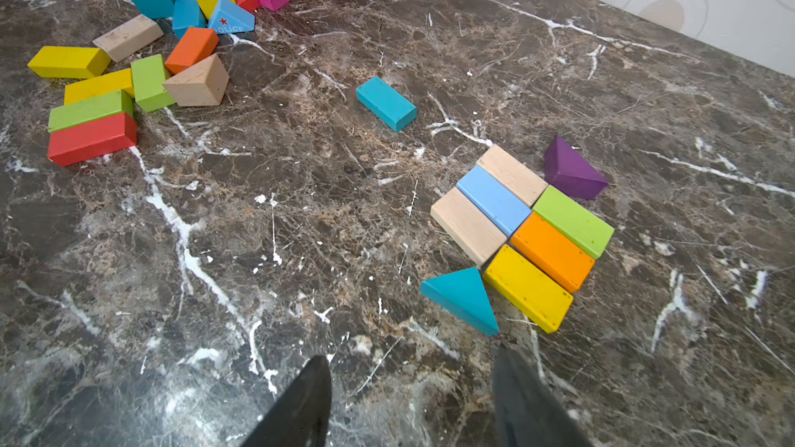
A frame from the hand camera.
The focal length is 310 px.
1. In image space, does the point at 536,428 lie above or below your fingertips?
Below
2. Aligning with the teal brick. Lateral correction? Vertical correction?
3.0 cm left and 2.4 cm up
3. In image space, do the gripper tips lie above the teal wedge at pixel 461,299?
No
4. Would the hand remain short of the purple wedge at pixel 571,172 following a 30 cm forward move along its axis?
No
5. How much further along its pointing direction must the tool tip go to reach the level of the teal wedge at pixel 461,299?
9.2 cm
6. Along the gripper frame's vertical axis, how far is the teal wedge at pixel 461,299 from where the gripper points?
6.3 cm down
